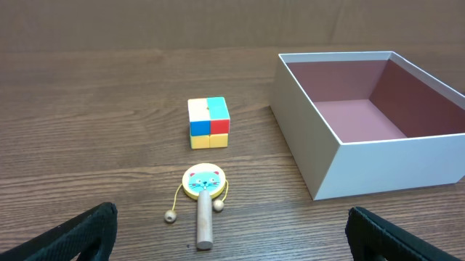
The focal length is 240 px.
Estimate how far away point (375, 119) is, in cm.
38.3
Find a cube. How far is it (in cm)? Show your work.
Location: (208, 113)
Edges: (190, 123), (230, 121)
Apparent size = √((230 - 190)² + (123 - 121)²) = 40 px
True size ≈ 4.9 cm
Distance from the camera = focal length × true size / apparent size = 240 × 4.9 / 40 = 29.4 cm
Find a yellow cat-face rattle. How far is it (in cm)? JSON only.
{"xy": [204, 183], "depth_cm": 26.6}
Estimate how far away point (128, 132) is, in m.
0.341
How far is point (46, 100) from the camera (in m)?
0.390
